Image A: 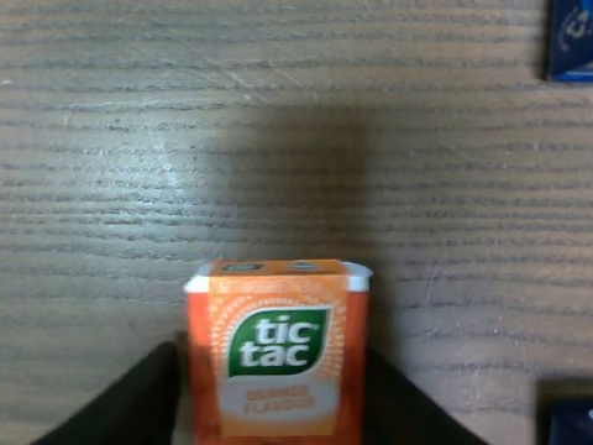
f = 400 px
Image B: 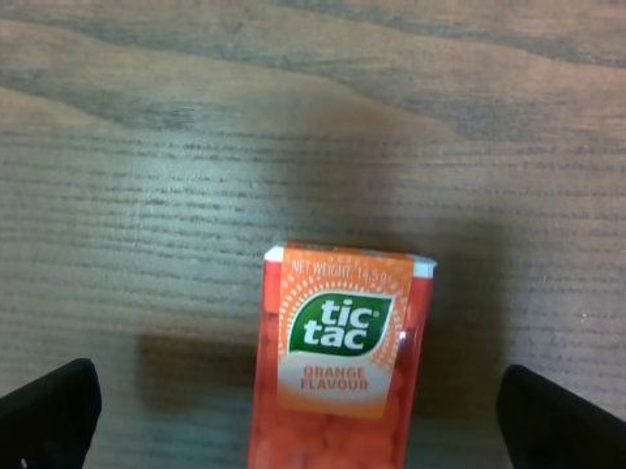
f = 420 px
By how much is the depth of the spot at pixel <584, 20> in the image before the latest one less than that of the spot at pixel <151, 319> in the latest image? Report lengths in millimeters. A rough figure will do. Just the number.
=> 21
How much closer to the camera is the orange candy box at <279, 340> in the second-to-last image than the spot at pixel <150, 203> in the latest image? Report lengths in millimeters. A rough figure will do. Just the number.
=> 29
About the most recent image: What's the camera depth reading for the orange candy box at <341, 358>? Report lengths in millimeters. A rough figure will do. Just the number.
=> 93
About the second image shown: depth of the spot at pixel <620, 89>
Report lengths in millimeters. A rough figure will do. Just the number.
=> 106
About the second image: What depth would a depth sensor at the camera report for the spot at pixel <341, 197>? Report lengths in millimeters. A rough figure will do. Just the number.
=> 107
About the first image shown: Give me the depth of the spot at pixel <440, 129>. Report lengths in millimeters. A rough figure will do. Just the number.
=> 95
